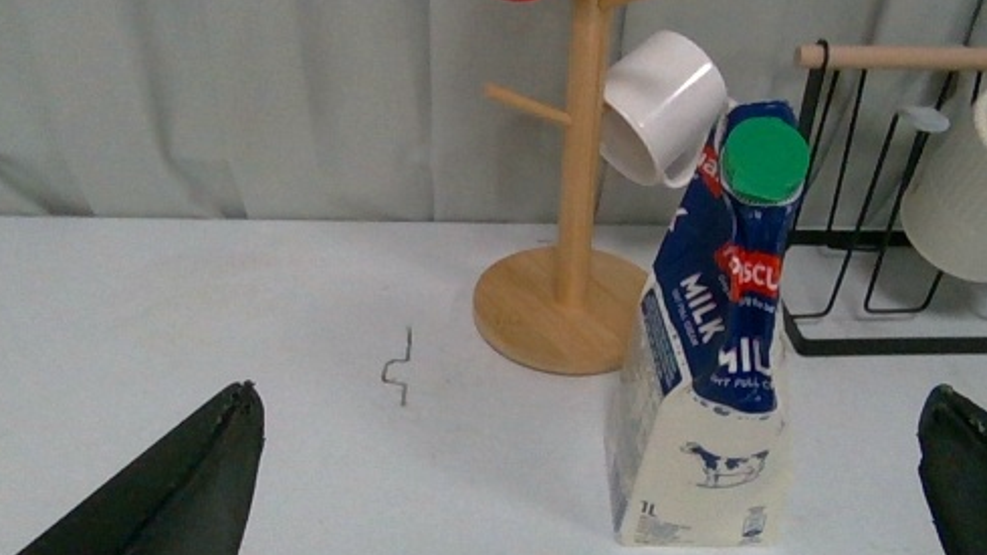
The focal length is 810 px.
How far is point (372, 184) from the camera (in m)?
0.597
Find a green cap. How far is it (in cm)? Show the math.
Position in the image: (765, 150)
Edge pixels: (723, 160), (808, 160)
Size in the image = 808 − 723 = 85 px
Actual size ≈ 3.0 cm
Distance from the camera = focal length × actual size ÷ size in the image = 810 × 3.0 ÷ 85 = 28.6 cm
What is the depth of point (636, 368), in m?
0.379
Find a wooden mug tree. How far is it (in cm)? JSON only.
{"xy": [554, 305], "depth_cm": 51.8}
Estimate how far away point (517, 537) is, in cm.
38.5
